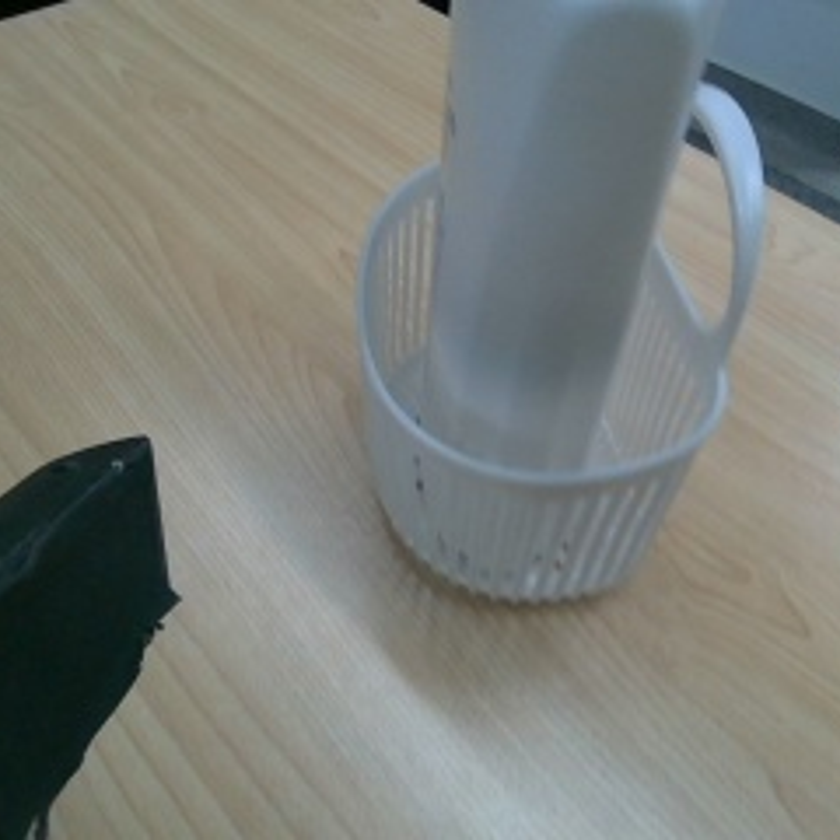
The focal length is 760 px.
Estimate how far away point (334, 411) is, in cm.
30.4
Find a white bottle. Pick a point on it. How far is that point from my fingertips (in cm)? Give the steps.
Where the fingertips would meet: at (514, 463), depth ≈ 11.2 cm
White bottle: at (575, 71), depth ≈ 12.8 cm
Ahead = object depth - fingertip depth = 12.8 - 11.2 = 1.6 cm
Right of the fingertips ≈ 1.2 cm
Down from the fingertips ≈ -6.5 cm
Total distance = sqrt(ahead^2 + right^2 + down^2) = sqrt(1.6^2 + 1.2^2 + (-6.5)^2) = 6.8 cm
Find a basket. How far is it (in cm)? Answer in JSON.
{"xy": [533, 533], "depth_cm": 22.0}
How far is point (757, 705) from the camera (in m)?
0.240
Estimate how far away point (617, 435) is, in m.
0.265
